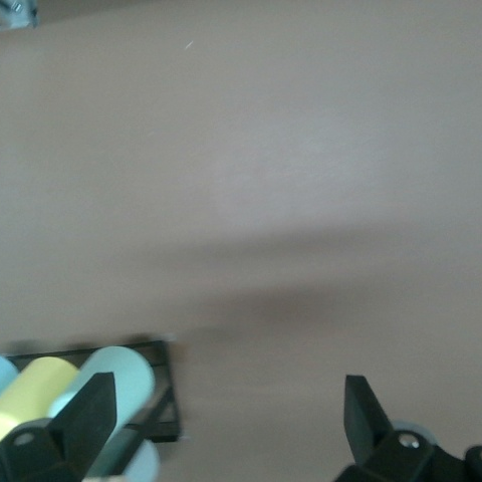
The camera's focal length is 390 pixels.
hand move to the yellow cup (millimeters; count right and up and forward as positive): [-206, -110, 188]
